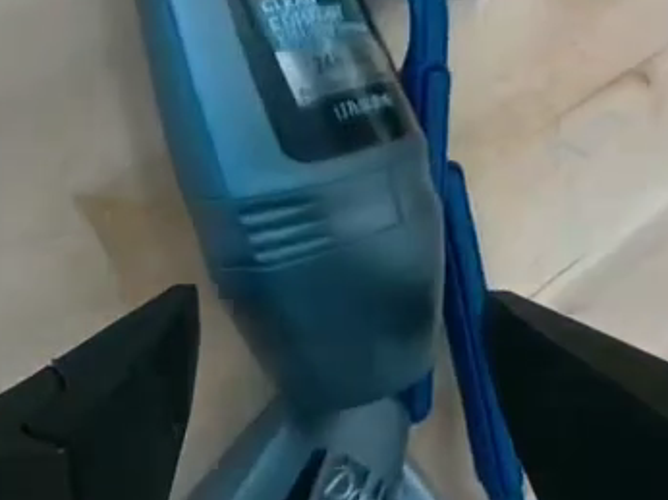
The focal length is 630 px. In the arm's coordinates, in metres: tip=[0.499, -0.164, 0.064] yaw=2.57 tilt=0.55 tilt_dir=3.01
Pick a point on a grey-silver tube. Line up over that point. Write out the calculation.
Grey-silver tube: at (290, 141)
Where the gripper would land: (343, 314)
Gap right in the picture ≈ -0.010 m
Gap up in the picture ≈ 0.030 m
Picture right, in the arm's axes = (cos(yaw), sin(yaw)) = (cos(2.57), sin(2.57)) = (-0.841, 0.541)
Picture up, in the arm's axes = (-sin(yaw), cos(yaw)) = (-0.541, -0.841)
Move = gap right · picture right + gap up · picture up = -0.010 · (-0.841, 0.541) + 0.030 · (-0.541, -0.841) = (-0.008, -0.031) m
New position = tip + move = (0.499, -0.164) + (-0.008, -0.031) = (0.491, -0.195) m
Distance to move = √((-0.008)² + (-0.031)²) = 0.032 m
Lined up before the move (within 0.02 m)? 0.032 ≥ 0.02, so no
